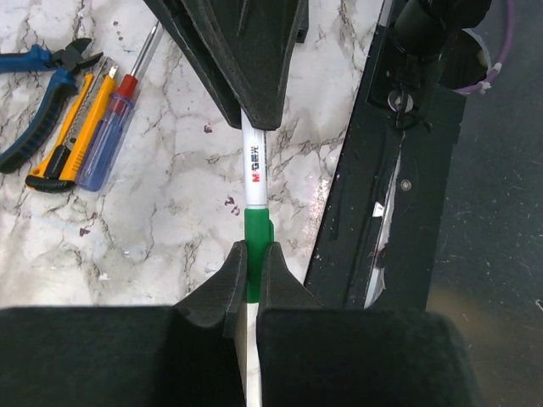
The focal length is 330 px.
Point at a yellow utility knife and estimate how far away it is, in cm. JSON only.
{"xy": [53, 177], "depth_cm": 29.2}
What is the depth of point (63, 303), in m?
0.287
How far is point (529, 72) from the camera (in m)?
0.418
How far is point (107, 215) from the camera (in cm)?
30.8
